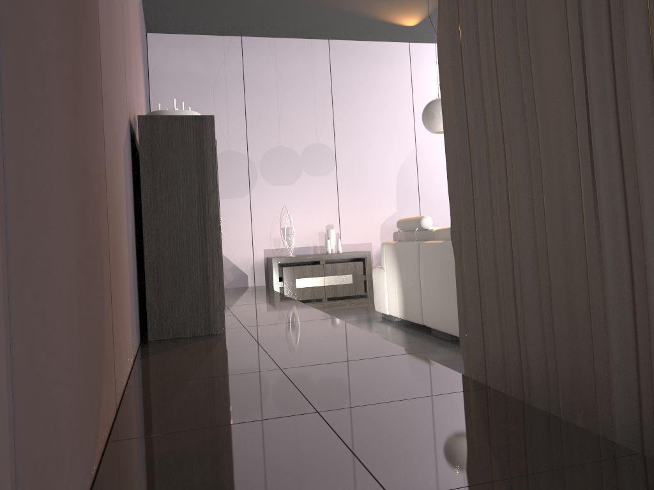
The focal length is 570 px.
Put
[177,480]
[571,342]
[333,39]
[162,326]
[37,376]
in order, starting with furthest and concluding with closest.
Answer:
1. [333,39]
2. [162,326]
3. [571,342]
4. [177,480]
5. [37,376]

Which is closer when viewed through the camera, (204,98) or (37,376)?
(37,376)

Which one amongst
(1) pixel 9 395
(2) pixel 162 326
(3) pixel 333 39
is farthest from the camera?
(3) pixel 333 39

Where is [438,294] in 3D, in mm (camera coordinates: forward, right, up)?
(3770, 743, -516)

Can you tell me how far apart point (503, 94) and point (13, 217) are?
1.43 metres

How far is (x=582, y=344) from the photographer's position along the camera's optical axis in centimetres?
144

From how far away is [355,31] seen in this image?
6.29 metres

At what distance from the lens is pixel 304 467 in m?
1.09

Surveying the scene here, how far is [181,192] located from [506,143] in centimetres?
162

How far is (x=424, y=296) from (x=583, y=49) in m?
2.78

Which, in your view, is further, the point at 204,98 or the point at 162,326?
the point at 204,98

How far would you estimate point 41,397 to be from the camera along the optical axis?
0.73 meters

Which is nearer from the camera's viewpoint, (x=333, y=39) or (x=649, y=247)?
(x=649, y=247)

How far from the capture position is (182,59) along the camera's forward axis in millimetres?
6058

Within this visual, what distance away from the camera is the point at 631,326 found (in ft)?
4.24

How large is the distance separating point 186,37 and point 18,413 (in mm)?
5983

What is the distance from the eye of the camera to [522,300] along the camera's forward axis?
164 cm

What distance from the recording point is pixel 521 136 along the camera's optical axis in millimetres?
1640

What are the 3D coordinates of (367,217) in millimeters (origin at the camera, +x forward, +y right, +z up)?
(6522, 468, -2)

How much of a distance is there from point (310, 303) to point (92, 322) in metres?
4.75

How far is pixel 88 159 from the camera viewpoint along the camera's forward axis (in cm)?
126

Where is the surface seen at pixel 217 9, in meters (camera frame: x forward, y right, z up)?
(5.47, -1.06, 2.01)

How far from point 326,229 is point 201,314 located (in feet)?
12.2
